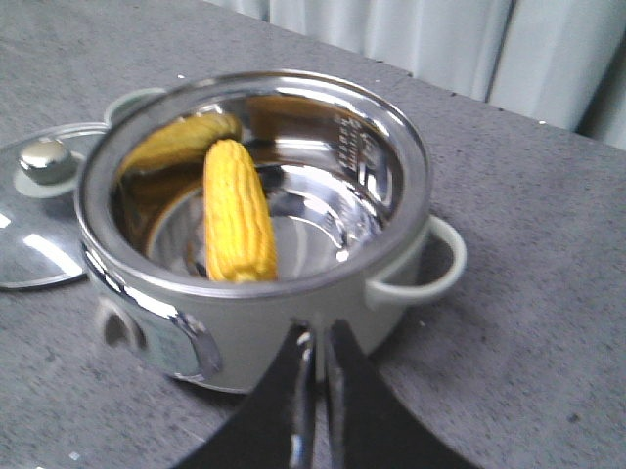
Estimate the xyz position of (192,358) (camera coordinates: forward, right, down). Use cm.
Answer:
(29.0, -7.5, 8.1)

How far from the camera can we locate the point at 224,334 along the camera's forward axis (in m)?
0.275

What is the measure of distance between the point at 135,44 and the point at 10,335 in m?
0.496

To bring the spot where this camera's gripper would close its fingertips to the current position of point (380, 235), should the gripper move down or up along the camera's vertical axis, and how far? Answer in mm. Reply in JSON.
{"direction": "up", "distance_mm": 25}

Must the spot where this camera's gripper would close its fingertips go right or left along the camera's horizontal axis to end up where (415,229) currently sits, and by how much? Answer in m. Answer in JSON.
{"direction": "right", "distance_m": 0.060}

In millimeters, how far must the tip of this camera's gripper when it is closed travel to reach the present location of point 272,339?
169

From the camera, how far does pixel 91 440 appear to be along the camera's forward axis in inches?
13.27

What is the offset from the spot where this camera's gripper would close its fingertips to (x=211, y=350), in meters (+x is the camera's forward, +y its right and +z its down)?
(0.168, -0.063, 0.043)

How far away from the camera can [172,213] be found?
0.405 meters

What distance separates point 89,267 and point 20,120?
39.8cm

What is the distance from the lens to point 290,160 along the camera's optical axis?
1.449 ft

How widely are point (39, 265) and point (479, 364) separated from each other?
15.18 inches

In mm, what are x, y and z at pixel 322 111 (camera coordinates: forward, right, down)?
(405, 5, -95)

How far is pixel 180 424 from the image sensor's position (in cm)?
34.5

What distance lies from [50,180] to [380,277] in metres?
0.367

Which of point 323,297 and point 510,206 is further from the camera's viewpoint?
point 510,206

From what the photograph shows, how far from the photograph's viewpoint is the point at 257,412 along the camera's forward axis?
0.247 ft

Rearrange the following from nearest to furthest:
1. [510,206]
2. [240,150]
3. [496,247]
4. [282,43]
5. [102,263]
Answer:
[102,263] < [240,150] < [496,247] < [510,206] < [282,43]

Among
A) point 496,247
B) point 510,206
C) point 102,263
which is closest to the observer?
point 102,263

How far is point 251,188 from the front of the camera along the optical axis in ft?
1.226

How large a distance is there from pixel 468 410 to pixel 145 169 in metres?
0.304

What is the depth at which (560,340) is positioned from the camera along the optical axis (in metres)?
0.387

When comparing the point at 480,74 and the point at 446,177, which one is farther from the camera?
the point at 480,74

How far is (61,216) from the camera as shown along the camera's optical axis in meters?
0.475

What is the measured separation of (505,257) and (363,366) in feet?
1.301

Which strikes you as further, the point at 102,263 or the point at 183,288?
the point at 102,263

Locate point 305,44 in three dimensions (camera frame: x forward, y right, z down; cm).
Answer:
(73.7, -1.7, -27.6)
